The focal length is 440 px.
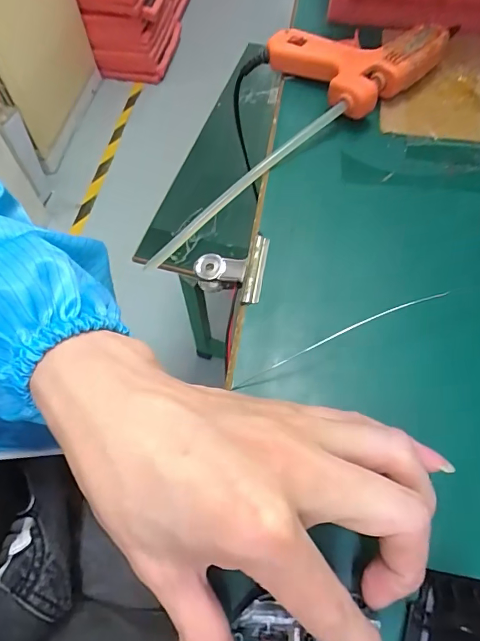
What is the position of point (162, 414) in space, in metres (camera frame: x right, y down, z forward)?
(-0.030, 0.036, 0.168)

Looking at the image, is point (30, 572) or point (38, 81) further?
point (38, 81)

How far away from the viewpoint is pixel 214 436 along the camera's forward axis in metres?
0.16

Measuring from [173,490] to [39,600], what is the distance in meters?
0.24

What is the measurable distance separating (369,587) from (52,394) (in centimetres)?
15.0

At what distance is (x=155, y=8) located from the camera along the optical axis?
1.50 metres

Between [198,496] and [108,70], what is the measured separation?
2009mm

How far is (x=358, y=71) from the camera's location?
32.4cm

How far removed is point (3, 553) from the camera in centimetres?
33.7

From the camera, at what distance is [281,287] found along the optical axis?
0.33m

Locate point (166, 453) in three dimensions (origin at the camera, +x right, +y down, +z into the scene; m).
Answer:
(-0.026, 0.047, 0.156)

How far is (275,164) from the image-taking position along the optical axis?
1.048ft

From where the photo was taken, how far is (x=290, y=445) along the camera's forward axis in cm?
16.5

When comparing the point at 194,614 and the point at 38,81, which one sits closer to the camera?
the point at 194,614

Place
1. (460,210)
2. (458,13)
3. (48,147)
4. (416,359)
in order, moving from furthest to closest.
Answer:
1. (48,147)
2. (458,13)
3. (460,210)
4. (416,359)

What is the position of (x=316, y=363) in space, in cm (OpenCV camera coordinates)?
(4.4, 2.5, 24.9)

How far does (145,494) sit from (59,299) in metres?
0.11

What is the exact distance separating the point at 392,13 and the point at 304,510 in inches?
19.11

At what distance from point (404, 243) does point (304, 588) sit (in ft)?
0.76

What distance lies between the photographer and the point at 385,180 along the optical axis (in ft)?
1.02

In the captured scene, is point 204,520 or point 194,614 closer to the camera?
point 204,520

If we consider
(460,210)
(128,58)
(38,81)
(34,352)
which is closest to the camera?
(34,352)

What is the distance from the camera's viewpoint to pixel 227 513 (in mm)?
141
